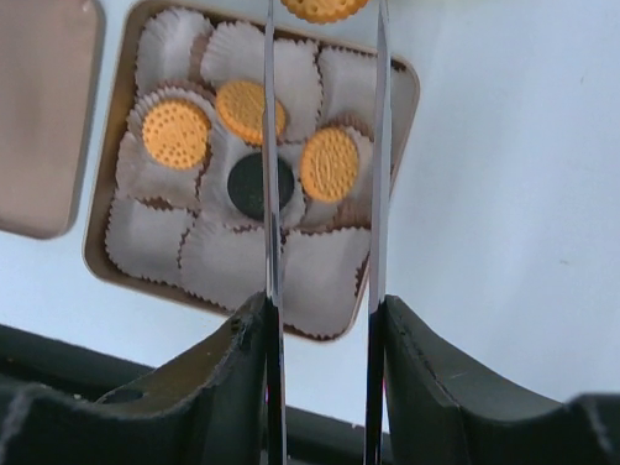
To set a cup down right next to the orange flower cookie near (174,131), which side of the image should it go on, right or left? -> left
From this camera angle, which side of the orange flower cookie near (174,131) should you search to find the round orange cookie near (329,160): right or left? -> right
